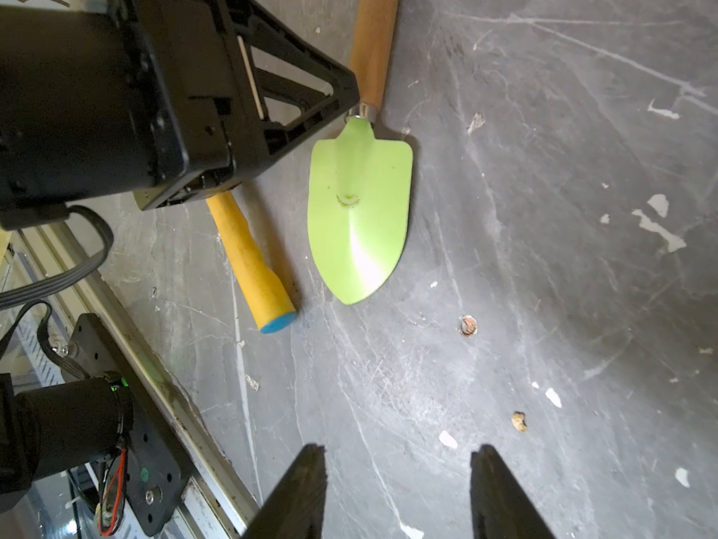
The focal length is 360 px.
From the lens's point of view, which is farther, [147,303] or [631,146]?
[147,303]

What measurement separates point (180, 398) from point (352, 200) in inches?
8.81

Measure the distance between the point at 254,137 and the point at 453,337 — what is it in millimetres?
136

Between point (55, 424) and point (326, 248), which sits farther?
point (55, 424)

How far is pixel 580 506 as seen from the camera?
0.161m

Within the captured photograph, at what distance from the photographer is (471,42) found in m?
0.197

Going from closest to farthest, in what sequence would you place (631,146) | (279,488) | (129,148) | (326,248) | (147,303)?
(279,488) → (129,148) → (631,146) → (326,248) → (147,303)

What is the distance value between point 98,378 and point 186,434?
3.89 inches

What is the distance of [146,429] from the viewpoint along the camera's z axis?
318mm

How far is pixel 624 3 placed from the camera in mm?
158

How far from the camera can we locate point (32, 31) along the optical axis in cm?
11.1

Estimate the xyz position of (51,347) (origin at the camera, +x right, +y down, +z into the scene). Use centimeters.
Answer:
(-32.7, 7.7, 41.8)

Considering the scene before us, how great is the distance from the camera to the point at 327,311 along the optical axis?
9.51 inches

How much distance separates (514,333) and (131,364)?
33.7 cm

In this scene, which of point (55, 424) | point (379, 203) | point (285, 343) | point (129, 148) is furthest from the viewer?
point (55, 424)

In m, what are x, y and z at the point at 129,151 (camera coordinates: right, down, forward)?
(-0.076, -0.037, 0.126)

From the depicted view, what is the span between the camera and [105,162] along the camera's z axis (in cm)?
12.4

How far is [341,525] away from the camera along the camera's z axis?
0.750 ft

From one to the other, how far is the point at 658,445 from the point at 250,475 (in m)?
0.251

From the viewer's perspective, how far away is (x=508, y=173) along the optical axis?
0.183 metres

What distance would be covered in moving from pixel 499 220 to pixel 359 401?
0.131 meters

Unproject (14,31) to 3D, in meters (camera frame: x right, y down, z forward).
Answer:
(-0.097, -0.063, 0.109)

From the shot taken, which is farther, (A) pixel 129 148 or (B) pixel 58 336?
(B) pixel 58 336
